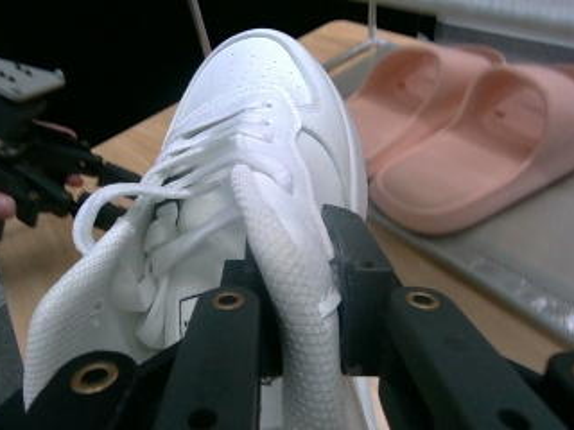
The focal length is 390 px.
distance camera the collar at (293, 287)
7.6 cm
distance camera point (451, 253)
30.9 cm
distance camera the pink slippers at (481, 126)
37.0 cm
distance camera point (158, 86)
106.3 cm
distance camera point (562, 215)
31.8 cm
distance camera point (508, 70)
33.6 cm
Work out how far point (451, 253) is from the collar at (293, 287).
26.5 cm
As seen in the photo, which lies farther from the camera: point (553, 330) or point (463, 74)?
point (463, 74)
